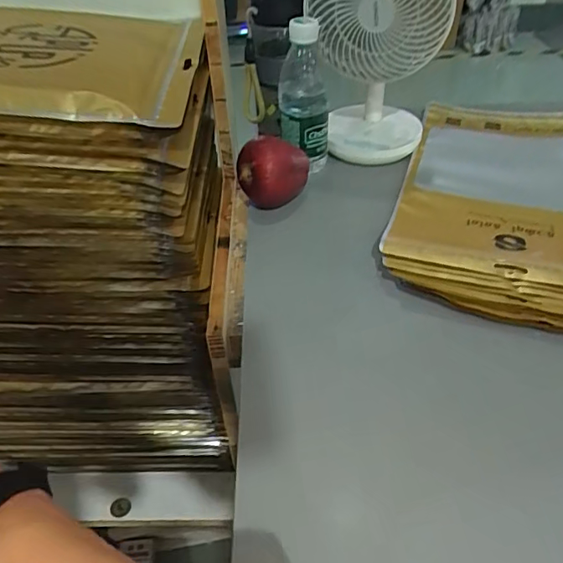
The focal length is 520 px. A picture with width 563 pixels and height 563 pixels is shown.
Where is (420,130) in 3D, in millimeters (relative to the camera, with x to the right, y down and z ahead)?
(184, -200, 682)

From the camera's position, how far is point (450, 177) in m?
0.643

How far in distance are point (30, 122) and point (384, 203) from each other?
0.373m

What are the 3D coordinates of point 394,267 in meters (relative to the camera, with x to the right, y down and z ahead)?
(0.108, -0.013, 0.492)

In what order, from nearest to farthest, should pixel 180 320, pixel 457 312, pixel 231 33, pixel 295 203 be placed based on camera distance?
pixel 457 312
pixel 180 320
pixel 295 203
pixel 231 33

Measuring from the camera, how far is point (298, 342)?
516 mm

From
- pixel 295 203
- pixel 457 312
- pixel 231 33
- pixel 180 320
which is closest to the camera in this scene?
pixel 457 312

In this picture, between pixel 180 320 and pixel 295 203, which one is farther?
pixel 295 203

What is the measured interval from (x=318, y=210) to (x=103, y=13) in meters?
0.315

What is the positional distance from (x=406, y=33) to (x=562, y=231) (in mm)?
282

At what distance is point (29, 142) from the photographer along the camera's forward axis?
41.5 cm

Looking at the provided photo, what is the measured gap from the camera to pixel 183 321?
21.69 inches

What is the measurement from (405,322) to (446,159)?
0.287 meters

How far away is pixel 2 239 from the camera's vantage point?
1.560 feet

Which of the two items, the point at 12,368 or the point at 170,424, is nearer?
the point at 12,368

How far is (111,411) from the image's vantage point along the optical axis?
0.648m

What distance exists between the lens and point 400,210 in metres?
0.581

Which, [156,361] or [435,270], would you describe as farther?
[156,361]

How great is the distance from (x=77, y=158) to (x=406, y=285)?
31.1 cm

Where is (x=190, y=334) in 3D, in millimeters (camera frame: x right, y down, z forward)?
(-99, 58, 565)

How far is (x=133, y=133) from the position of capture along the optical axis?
415 mm

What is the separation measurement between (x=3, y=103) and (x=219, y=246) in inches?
9.39

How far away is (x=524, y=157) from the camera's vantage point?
2.210 ft
